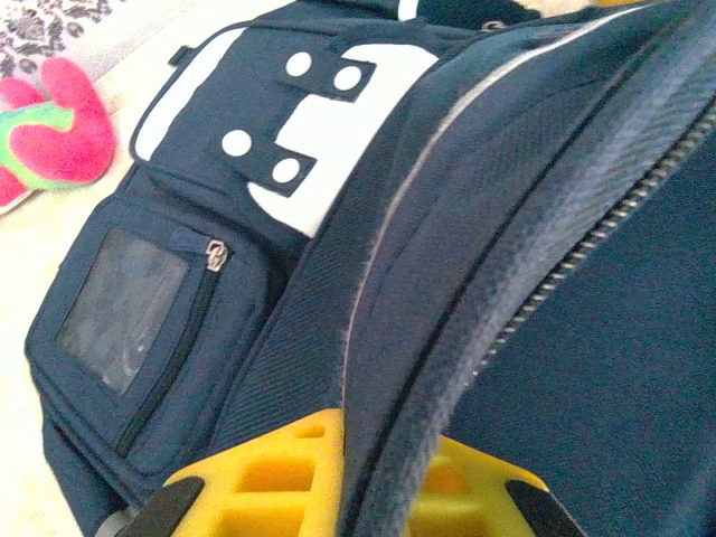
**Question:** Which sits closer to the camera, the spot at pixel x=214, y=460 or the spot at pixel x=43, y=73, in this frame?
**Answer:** spot at pixel x=214, y=460

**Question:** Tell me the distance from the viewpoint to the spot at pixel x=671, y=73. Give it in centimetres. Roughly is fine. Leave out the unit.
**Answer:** 5

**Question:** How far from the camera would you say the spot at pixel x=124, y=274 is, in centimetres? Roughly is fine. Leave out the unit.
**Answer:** 25

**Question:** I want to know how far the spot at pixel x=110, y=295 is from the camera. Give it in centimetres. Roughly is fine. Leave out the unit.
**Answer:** 25

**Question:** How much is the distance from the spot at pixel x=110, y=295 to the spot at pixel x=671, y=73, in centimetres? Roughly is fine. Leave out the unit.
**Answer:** 27

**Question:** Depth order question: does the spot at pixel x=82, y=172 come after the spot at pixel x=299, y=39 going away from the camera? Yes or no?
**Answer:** Yes.

